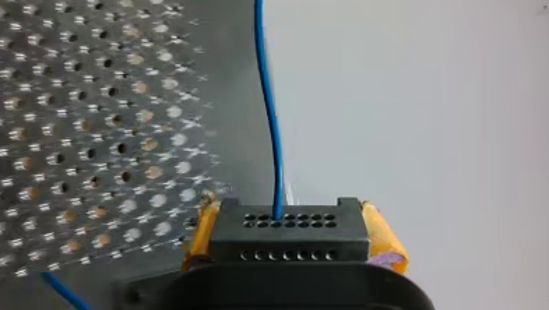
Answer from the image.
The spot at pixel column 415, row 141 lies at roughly 33.5cm from the camera.
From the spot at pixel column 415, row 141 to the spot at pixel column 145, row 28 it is 22.0cm.
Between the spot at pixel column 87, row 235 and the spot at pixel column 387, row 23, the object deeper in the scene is the spot at pixel column 387, row 23.
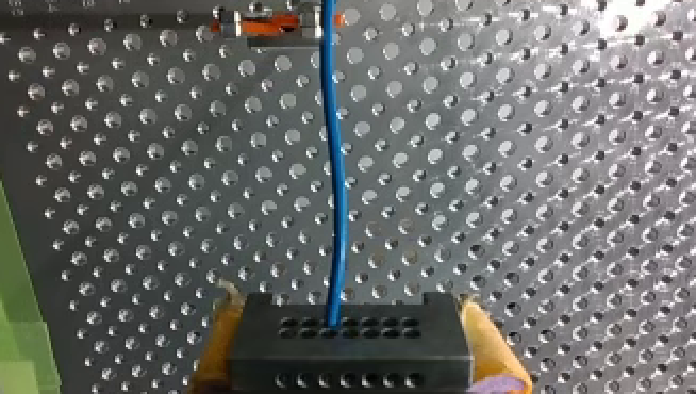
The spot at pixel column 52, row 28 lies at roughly 35.5cm from the camera.
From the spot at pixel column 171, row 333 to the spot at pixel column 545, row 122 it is 26.0cm.
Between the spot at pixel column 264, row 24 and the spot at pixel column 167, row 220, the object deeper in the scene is the spot at pixel column 167, row 220.
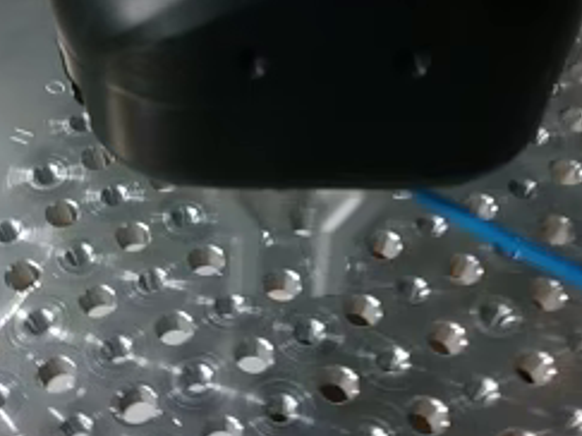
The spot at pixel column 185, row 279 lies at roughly 17.8cm from the camera.
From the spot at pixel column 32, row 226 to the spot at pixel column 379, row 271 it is 8.9cm.
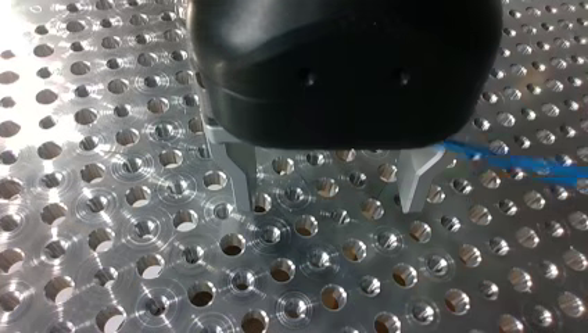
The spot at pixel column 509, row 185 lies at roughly 18.4cm from the camera.
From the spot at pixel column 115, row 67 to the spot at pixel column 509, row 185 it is 18.2cm.
